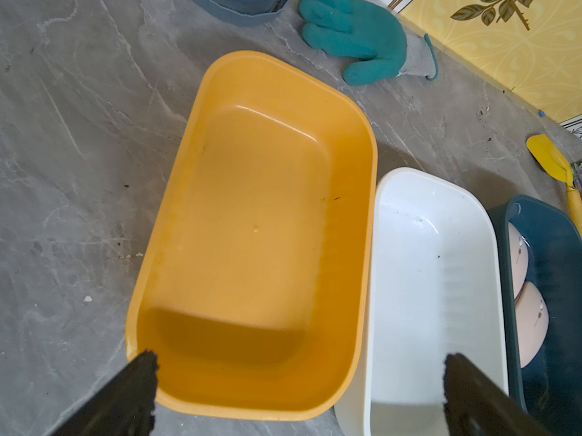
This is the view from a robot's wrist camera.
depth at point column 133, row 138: 10.3 inches.
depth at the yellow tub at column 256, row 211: 11.5 inches.
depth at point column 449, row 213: 14.1 inches.
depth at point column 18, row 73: 9.3 inches.
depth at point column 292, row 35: 13.9 inches.
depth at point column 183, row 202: 10.5 inches.
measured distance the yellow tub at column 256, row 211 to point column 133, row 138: 4.7 inches.
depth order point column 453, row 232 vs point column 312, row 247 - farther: Point column 453, row 232.
